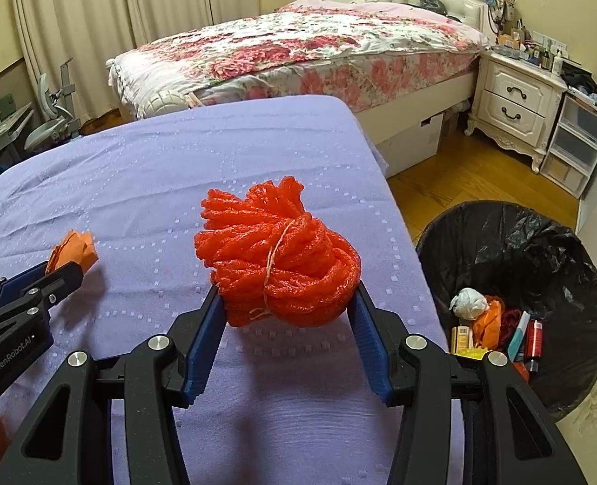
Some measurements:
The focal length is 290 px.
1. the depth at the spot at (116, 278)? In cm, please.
Its depth is about 17.8 centimeters.
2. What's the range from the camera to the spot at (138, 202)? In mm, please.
About 235 millimeters from the camera.
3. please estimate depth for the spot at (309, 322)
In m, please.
Roughly 0.103 meters.
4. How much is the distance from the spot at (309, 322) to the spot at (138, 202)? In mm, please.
~212 millimeters
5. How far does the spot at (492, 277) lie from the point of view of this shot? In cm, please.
Its depth is about 30.8 centimeters.
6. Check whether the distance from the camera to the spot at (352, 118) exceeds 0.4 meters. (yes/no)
No.
